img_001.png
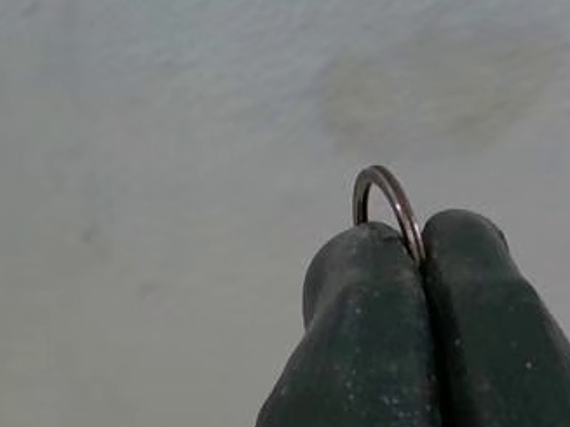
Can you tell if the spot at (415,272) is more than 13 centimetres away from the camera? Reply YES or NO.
NO.
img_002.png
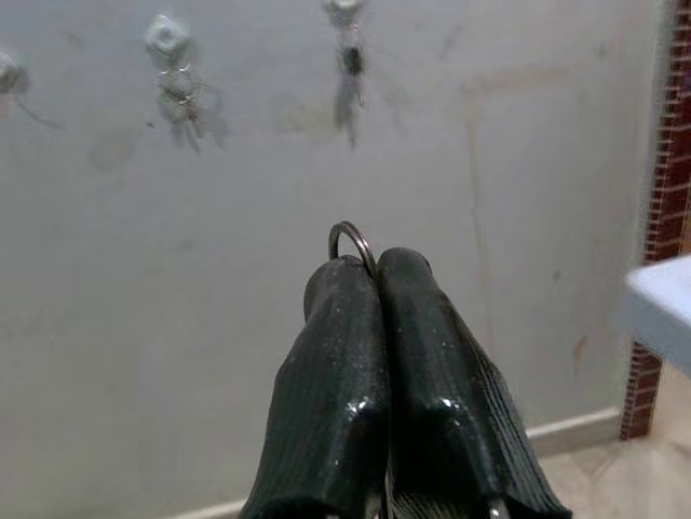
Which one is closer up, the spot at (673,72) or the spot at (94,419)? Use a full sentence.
Comparing the spot at (673,72) with the spot at (94,419), the nearer to the camera is the spot at (673,72).
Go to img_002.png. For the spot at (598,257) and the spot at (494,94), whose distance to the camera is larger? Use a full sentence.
As for the spot at (598,257) and the spot at (494,94), the farther away is the spot at (598,257).
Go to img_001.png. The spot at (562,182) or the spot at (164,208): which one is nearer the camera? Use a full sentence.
Between the spot at (562,182) and the spot at (164,208), the one more in the foreground is the spot at (562,182).
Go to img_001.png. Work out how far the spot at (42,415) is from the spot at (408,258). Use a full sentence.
Going straight from the spot at (42,415) to the spot at (408,258) covers 33 centimetres.
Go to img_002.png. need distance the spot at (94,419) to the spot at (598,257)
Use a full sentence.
The distance from the spot at (94,419) to the spot at (598,257) is 98 centimetres.
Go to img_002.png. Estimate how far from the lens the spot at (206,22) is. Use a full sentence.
The distance from the camera to the spot at (206,22) is 56 centimetres.
